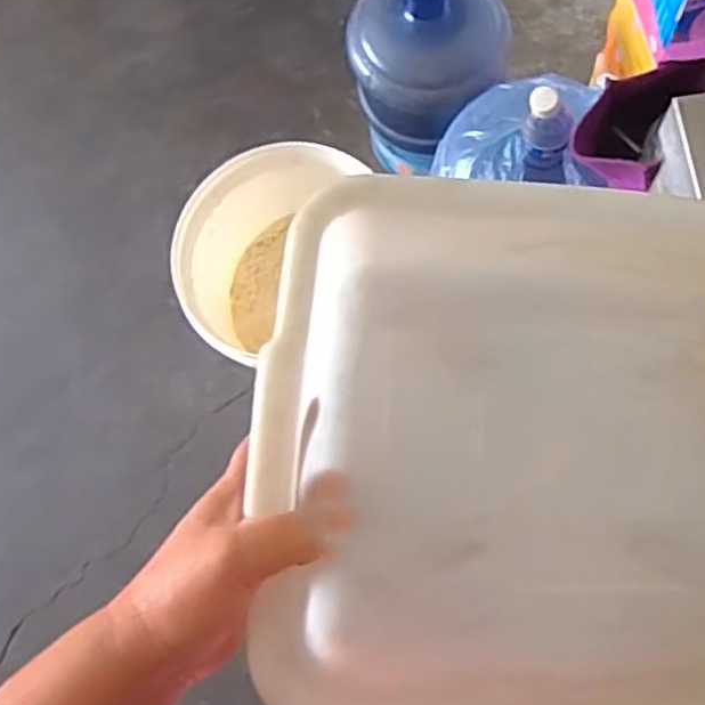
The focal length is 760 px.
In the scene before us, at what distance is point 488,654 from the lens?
1.425 feet

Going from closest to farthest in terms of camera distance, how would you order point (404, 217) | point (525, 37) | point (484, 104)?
1. point (404, 217)
2. point (484, 104)
3. point (525, 37)

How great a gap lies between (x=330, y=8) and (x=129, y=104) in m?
0.421

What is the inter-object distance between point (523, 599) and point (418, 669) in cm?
7.3

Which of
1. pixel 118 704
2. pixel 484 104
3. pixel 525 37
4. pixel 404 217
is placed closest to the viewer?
pixel 118 704

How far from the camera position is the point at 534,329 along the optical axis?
1.532 feet

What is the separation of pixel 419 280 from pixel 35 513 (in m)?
1.177

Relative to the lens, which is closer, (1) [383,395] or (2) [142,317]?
(1) [383,395]

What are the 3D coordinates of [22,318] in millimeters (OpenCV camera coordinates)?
(-561, -63, 1461)

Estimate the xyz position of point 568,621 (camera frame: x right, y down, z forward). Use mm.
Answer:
(129, 158, 440)

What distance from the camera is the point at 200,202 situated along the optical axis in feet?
3.525

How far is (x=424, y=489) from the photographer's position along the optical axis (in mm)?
461

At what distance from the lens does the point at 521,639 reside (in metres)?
0.438

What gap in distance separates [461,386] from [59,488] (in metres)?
1.141

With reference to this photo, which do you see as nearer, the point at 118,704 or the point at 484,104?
the point at 118,704

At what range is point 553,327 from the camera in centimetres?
46.8

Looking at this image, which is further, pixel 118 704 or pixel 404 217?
pixel 404 217

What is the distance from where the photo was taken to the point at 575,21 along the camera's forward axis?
4.688 ft

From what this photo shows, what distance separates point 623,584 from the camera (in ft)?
1.459

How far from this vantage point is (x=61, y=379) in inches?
57.17

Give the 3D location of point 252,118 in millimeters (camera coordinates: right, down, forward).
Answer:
(-175, -439, 1459)

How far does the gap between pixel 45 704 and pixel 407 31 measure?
0.946m

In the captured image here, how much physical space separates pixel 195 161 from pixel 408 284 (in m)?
1.097
